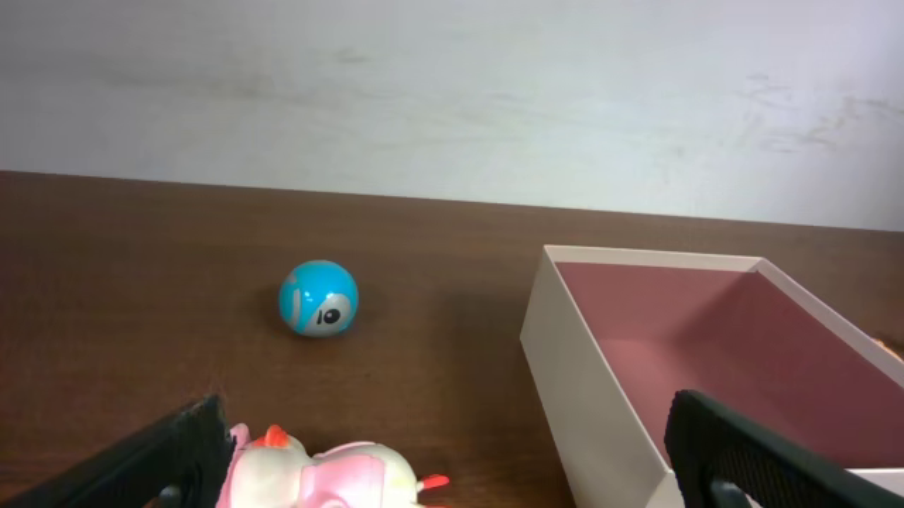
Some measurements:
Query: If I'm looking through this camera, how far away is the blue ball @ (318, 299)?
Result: ~33 cm
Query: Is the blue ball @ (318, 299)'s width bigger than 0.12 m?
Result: No
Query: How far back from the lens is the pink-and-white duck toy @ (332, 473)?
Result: ~21 cm
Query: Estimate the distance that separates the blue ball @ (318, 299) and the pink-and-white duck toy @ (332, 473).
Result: ~14 cm
